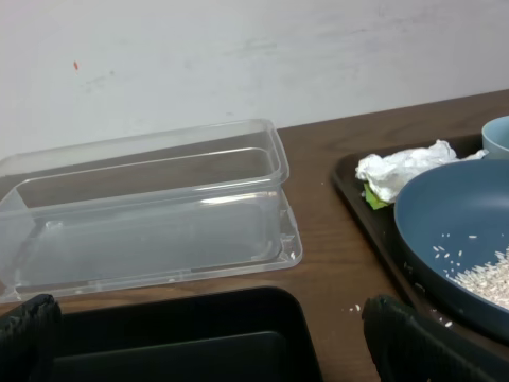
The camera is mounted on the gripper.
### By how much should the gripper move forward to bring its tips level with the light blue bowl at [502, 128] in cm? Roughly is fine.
30 centimeters.

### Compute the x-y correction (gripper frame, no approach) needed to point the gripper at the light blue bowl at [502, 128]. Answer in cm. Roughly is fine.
32 centimeters right, 3 centimeters down.

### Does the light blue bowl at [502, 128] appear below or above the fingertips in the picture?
Above.

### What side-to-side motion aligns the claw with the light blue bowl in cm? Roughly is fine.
32 centimeters right.

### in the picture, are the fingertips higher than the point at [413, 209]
No.

